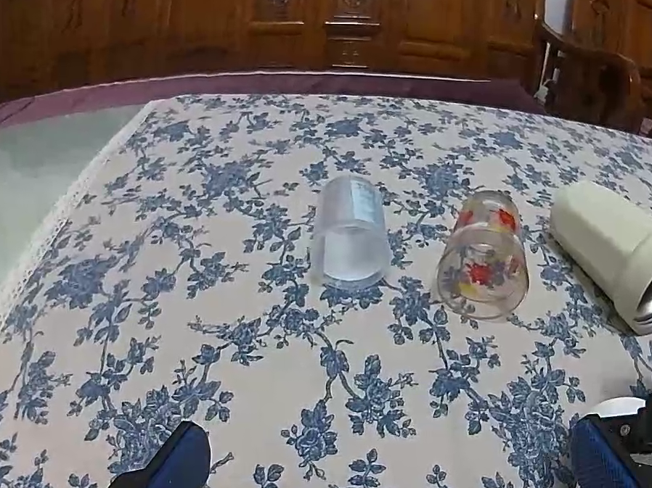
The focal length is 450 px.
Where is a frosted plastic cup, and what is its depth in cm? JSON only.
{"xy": [348, 238], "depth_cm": 32.8}
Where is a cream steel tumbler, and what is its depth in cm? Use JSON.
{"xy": [624, 254], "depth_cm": 30.9}
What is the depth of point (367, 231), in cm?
31.3
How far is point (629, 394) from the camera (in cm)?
28.5
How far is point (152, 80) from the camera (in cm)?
106.8
